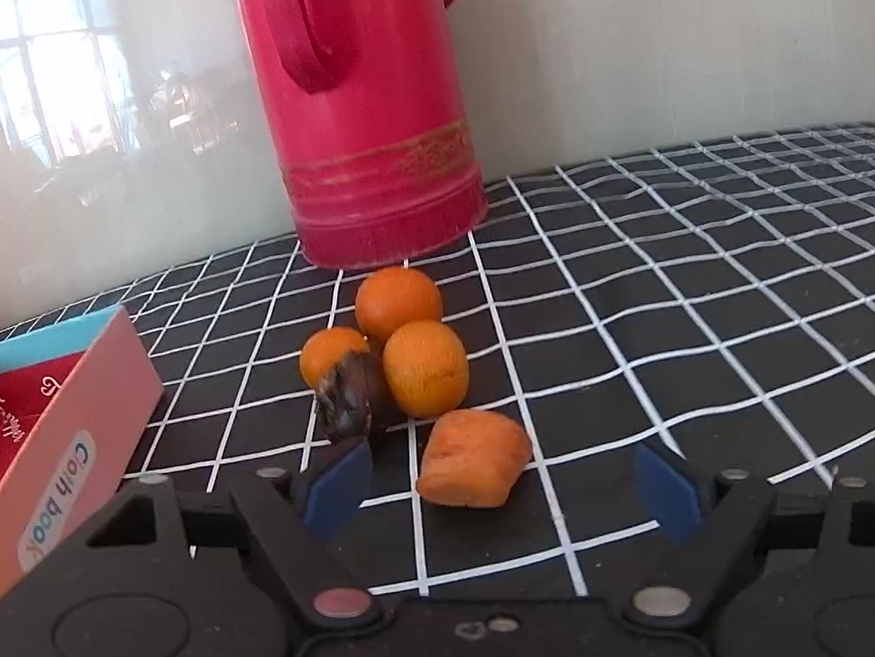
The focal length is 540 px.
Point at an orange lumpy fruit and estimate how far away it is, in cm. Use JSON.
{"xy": [472, 457], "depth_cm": 16.3}
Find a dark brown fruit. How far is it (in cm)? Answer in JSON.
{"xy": [352, 397], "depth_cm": 19.5}
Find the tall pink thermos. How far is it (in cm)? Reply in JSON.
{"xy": [358, 51], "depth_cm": 29.1}
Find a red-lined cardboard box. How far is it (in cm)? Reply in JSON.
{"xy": [67, 444], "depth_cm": 16.8}
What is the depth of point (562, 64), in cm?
45.5
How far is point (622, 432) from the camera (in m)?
0.193
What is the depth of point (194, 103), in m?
0.407
